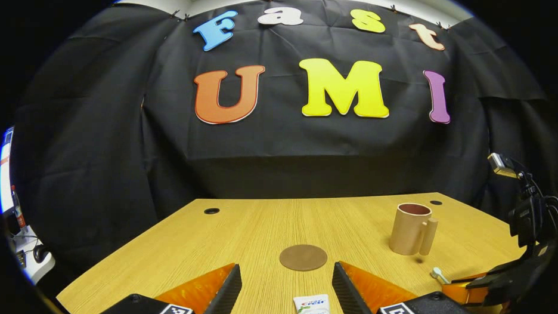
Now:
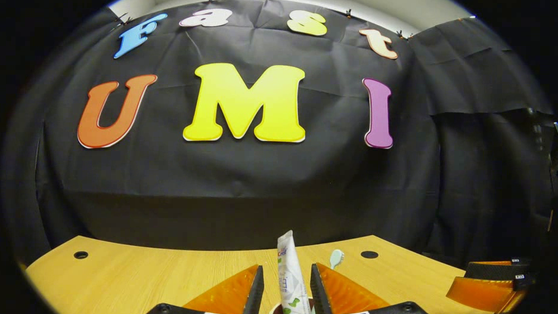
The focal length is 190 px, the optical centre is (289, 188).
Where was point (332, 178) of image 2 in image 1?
[409, 145]
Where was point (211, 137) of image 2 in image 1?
[324, 113]
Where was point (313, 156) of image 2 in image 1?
[395, 127]
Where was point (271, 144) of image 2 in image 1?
[366, 118]
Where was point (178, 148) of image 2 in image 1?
[300, 121]
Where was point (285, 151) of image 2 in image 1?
[376, 124]
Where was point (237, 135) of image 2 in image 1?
[342, 112]
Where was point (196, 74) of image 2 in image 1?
[301, 67]
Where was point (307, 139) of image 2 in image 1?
[390, 115]
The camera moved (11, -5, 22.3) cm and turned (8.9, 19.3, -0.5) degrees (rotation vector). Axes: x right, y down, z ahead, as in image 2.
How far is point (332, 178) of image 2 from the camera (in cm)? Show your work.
Match in image 1: (409, 145)
Lens distortion: too large to triangulate
Depth by eye: about 56.2 cm
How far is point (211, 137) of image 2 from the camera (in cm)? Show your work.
Match in image 1: (324, 113)
Lens distortion: too large to triangulate
Depth by eye: about 45.3 cm
